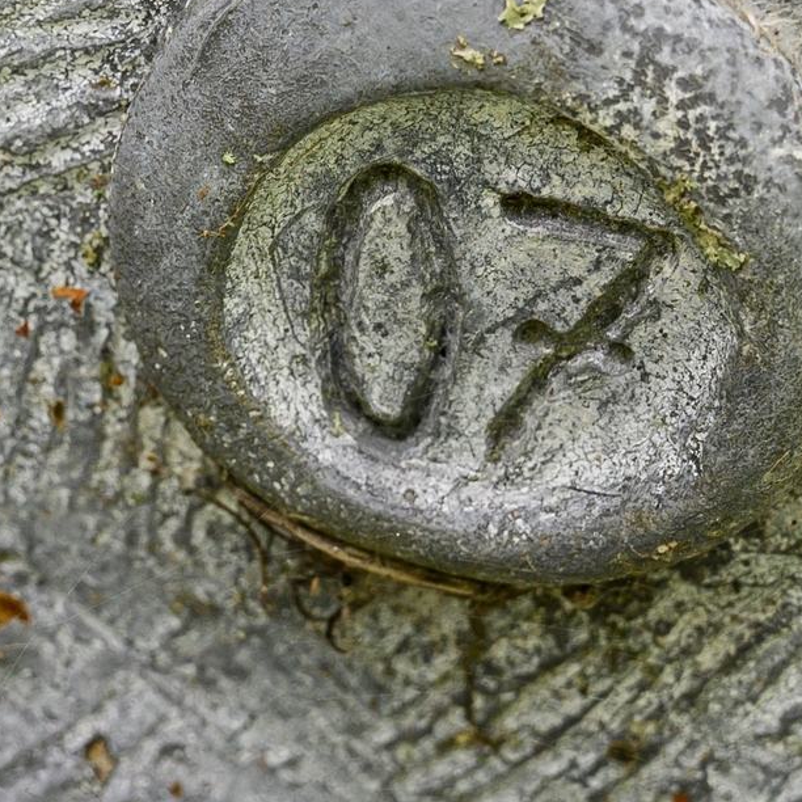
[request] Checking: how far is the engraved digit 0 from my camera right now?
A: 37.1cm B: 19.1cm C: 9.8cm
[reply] B: 19.1cm
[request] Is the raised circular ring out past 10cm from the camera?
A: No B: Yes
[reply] B: Yes
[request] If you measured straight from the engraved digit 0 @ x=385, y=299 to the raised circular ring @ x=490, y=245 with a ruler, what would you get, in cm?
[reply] 1.1cm.
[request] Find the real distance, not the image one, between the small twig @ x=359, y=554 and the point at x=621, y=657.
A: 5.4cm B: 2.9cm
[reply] B: 2.9cm
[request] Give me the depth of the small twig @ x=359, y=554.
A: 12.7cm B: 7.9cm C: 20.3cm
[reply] C: 20.3cm
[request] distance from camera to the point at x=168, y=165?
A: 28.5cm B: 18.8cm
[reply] B: 18.8cm
